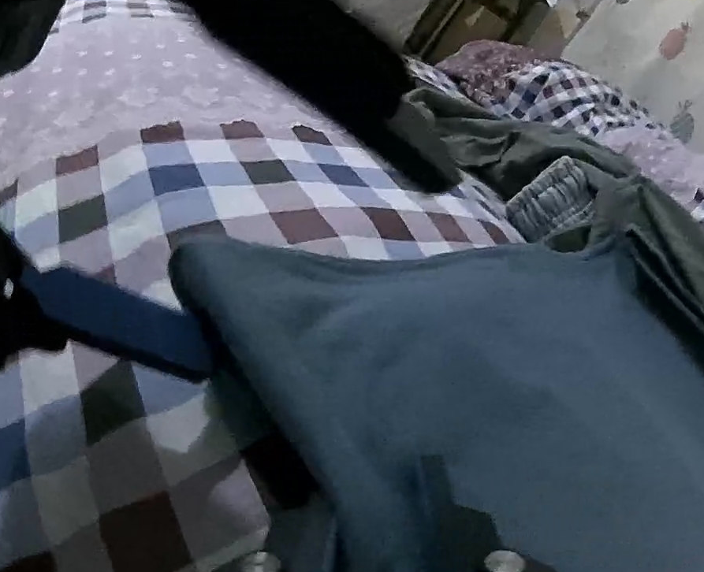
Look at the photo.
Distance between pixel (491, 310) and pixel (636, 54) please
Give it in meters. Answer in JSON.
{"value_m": 1.49}
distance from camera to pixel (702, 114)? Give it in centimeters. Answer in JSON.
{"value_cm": 106}
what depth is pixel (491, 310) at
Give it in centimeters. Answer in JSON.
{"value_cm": 19}
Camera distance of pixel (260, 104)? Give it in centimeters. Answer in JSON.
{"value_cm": 30}
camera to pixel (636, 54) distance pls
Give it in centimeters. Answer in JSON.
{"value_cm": 119}
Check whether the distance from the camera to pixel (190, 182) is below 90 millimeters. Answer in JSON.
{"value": false}
